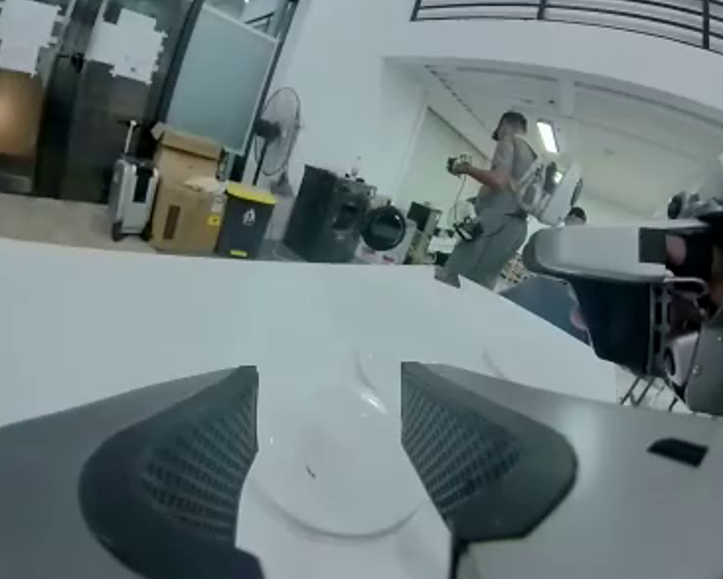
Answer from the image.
[request] From this vantage point, how far off is the spot at pixel (581, 370)? Answer in a sentence.
[reply] It's about 0.59 m away.
[request] I'm trying to figure out if the spot at pixel (526, 291) or the spot at pixel (433, 70) is closer to the camera. Which? Answer in a sentence.
[reply] The spot at pixel (526, 291) is nearer the lens.
[request] what is distance of the spot at pixel (216, 129) to the camera
Tell me briefly.
[reply] 2.32 m, roughly.
[request] distance camera the spot at pixel (58, 111)
Answer in a sentence.
[reply] The depth is 1.30 m.
[request] i need the depth for the spot at pixel (192, 184)
Tell me briefly.
[reply] 1.79 m.
[request] The spot at pixel (192, 184) is how far from the spot at pixel (526, 291)? Answer in a sentence.
[reply] They're about 2.07 m apart.
[request] depth of the spot at pixel (91, 202)
Tell me briefly.
[reply] About 1.86 m from the camera.
